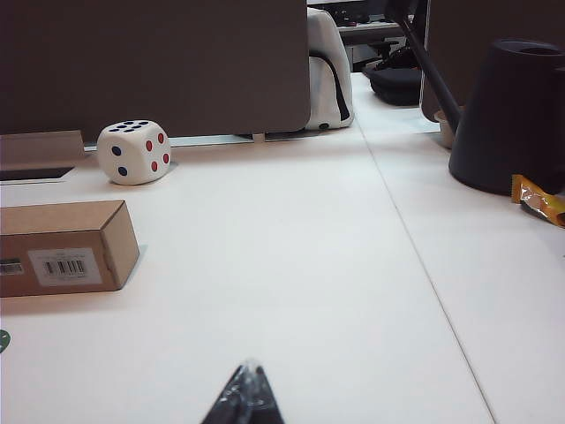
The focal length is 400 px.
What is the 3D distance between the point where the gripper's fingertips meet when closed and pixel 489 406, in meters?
0.225

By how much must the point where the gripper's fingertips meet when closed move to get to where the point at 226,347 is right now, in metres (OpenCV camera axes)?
(-0.038, 0.069, 0.215)

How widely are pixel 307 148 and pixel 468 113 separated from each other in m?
0.275

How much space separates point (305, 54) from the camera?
2.239 feet

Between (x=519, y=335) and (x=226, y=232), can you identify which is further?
(x=226, y=232)

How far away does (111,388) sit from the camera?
0.934 ft

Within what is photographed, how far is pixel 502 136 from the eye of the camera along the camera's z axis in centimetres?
48.6

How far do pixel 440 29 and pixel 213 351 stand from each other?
2.002 ft

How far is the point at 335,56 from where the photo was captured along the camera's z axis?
749mm

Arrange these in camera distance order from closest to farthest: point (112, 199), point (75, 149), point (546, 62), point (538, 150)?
1. point (546, 62)
2. point (538, 150)
3. point (112, 199)
4. point (75, 149)

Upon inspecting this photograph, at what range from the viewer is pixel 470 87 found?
0.684m

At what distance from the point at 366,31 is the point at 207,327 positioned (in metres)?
3.386

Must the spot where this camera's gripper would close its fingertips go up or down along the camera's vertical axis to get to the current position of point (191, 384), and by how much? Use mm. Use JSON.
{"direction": "down", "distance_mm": 85}

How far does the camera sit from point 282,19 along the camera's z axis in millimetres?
658

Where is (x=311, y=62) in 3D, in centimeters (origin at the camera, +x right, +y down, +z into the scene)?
(4.3, -27.2, 73.7)

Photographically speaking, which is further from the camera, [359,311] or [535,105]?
[535,105]

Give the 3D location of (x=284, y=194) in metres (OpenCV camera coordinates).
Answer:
(-0.004, -0.022, 0.551)

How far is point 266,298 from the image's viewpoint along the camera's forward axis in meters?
0.360

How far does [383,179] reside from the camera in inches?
22.67

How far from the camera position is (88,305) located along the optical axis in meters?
0.369

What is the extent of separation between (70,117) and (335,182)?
51.6 centimetres

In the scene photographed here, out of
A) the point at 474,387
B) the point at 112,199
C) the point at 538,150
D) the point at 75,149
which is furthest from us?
the point at 75,149

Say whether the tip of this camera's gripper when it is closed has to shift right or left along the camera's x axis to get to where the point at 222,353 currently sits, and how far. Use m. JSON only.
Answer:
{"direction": "left", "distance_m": 0.041}

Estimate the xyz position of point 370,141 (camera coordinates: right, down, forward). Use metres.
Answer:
(0.150, -0.125, 0.729)

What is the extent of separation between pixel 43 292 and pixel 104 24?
48.3 centimetres

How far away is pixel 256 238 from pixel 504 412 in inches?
11.13

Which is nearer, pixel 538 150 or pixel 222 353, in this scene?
pixel 222 353
